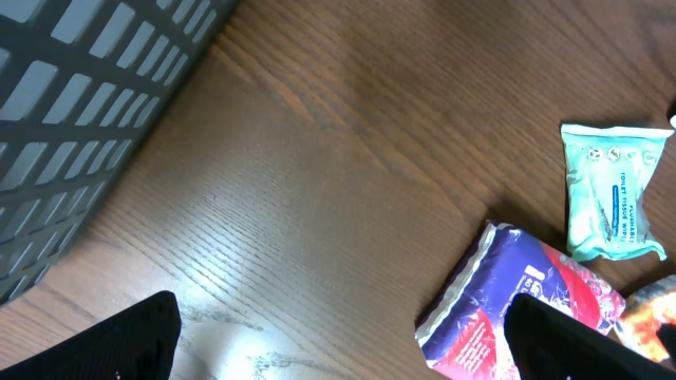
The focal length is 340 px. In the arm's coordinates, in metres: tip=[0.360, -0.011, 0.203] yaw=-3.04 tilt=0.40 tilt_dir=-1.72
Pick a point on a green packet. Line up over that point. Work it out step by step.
Green packet: at (614, 154)
Spot straight below the gripper: (313, 212)
Gap right in the image ≈ 0.265 m
Gap up in the image ≈ 0.054 m
Image right, in the arm's axes = (cos(yaw), sin(yaw)) = (cos(-3.04), sin(-3.04)) = (-0.995, -0.101)
Image up, in the arm's axes = (-sin(yaw), cos(yaw)) = (0.101, -0.995)
Move = gap right * image right + gap up * image up = 0.265 * (-0.995, -0.101) + 0.054 * (0.101, -0.995) = (-0.258, -0.080) m
Goal = tip + move = (0.360, -0.011) + (-0.258, -0.080) = (0.102, -0.091) m
Distance to move = sqrt((-0.258)^2 + (-0.080)^2) = 0.270 m
Lined up before moving (within 0.02 m)? 0.270 >= 0.02, so no
